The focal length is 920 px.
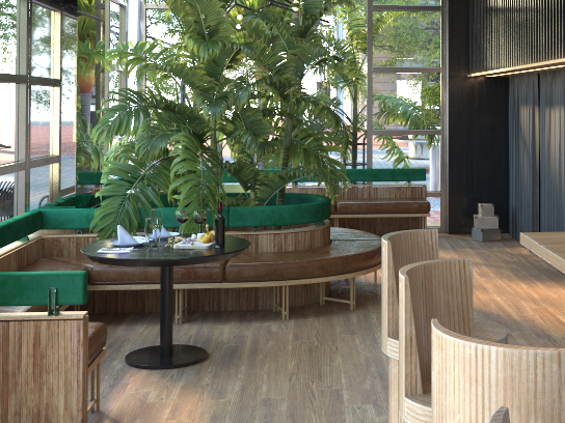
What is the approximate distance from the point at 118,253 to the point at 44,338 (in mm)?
1222

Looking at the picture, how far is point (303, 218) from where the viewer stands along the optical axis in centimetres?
785

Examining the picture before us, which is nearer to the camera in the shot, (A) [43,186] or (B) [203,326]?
(B) [203,326]

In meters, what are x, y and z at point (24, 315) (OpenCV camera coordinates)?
(-1.28, 0.50, 4.94)

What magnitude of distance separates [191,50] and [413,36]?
4.24 meters

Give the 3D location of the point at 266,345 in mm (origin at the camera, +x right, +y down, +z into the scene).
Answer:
(-96, 924, 6709)

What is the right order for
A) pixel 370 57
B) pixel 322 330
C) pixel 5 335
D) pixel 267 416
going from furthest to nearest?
pixel 370 57 > pixel 322 330 > pixel 267 416 > pixel 5 335

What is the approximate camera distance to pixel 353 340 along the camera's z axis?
22.2 ft

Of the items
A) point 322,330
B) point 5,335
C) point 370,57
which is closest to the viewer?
point 5,335

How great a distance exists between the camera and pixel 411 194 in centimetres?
1186

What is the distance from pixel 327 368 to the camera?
6108 mm

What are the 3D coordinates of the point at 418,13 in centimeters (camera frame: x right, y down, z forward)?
(175, -257, 1175)

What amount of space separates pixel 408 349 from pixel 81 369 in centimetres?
228

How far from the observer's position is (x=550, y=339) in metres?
6.63

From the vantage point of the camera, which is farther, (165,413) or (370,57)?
(370,57)

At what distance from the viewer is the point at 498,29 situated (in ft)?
31.9

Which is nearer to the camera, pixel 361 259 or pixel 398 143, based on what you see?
pixel 361 259

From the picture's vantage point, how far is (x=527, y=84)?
1036 cm

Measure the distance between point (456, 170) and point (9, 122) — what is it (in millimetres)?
6071

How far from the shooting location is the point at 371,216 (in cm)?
1141

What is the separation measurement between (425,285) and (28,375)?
2411 mm

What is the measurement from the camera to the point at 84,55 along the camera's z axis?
7.98m

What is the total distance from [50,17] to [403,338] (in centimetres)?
546
